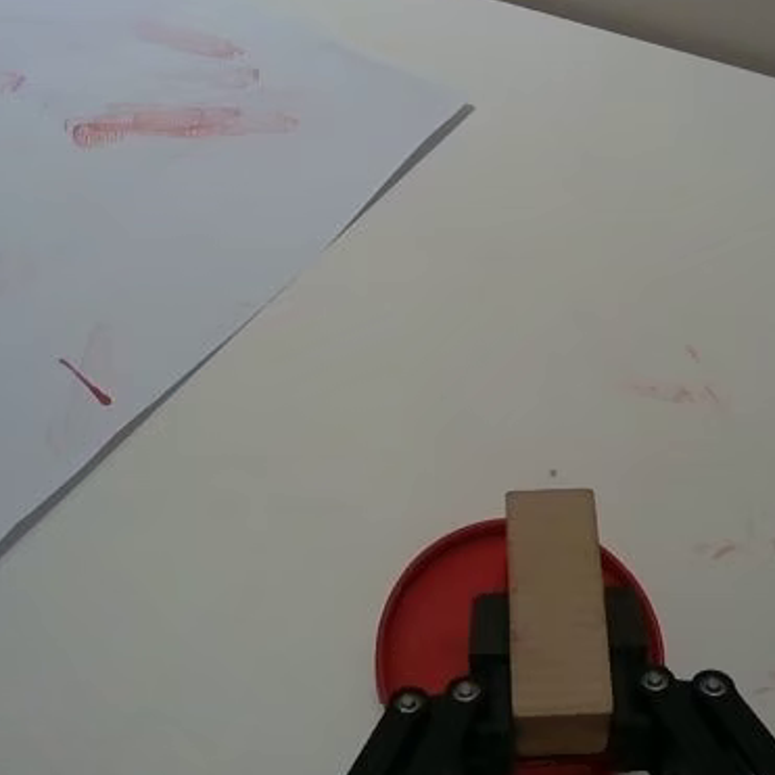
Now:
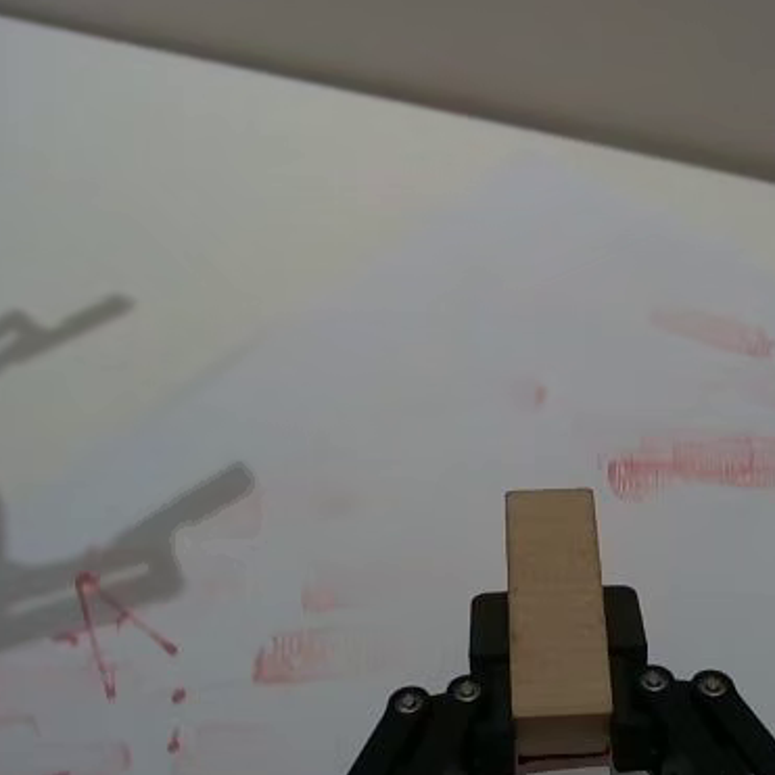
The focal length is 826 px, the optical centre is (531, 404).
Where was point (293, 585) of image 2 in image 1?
out of view
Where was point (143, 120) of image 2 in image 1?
out of view
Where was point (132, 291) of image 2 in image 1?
out of view
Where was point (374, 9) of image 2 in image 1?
out of view
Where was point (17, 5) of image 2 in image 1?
out of view
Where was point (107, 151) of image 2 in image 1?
out of view
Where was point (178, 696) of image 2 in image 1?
out of view
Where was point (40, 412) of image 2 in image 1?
out of view
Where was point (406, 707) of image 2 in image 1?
on the gripper
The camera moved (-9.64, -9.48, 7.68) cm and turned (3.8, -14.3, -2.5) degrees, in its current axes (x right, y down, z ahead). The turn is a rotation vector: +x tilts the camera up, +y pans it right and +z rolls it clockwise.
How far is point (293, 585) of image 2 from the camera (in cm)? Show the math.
Same point in image 1: out of view, so can't triangulate
Depth by eye ~ 20.5 cm
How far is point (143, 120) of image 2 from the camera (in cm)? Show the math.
Same point in image 1: out of view, so can't triangulate
Depth by eye ~ 32.8 cm
